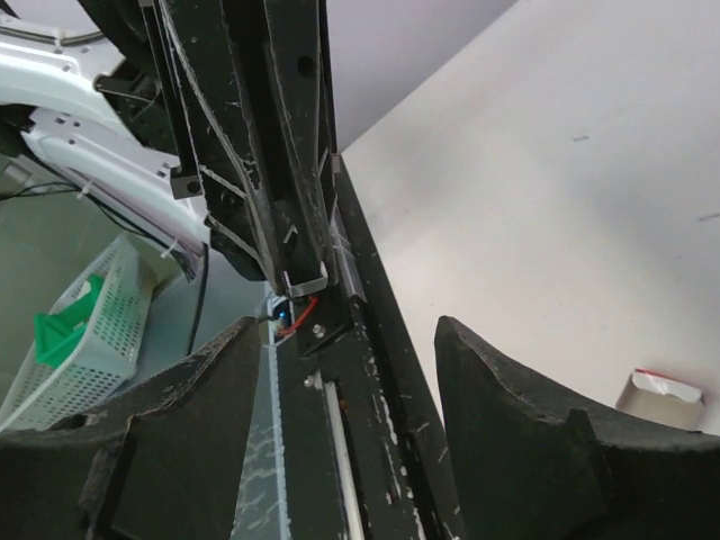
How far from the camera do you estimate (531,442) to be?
73 mm

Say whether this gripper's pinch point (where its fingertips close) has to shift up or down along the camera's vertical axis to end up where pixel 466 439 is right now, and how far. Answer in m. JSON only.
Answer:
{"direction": "down", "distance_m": 0.022}

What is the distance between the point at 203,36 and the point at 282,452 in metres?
0.380

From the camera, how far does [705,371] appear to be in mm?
275

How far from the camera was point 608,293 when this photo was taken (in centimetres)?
34.0

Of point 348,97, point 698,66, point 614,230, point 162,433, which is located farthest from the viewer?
point 348,97

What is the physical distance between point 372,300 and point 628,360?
25.0 cm

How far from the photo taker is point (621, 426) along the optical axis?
70 millimetres

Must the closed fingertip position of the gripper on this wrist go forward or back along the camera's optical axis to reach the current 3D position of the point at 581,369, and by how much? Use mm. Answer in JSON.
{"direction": "forward", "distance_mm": 172}

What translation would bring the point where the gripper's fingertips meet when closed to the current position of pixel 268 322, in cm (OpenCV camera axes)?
(-10.9, 4.7, 44.4)

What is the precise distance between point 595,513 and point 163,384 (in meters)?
0.075

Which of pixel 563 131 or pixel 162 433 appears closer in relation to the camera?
pixel 162 433

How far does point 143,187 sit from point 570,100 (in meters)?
0.431

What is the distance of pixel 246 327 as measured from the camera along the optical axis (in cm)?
13.1

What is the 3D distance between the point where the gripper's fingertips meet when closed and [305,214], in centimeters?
4.0

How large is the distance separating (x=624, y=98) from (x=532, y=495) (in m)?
0.455

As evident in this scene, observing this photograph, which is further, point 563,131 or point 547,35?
point 547,35

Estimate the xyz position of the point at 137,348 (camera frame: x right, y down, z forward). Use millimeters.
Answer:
(-368, 129, 790)

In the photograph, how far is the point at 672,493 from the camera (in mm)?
47

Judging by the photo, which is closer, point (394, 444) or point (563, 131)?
point (394, 444)

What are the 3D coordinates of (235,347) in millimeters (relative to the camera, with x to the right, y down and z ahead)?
(-30, 19, 116)

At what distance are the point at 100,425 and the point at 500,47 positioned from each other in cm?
66.2

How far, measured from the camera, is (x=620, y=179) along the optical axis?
1.265 ft

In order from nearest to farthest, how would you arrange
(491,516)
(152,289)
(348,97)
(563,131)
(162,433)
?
1. (162,433)
2. (491,516)
3. (563,131)
4. (348,97)
5. (152,289)

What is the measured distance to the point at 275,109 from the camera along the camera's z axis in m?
0.176

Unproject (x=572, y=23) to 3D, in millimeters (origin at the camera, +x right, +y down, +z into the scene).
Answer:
(239, -279, 546)

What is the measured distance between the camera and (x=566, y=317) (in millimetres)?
350
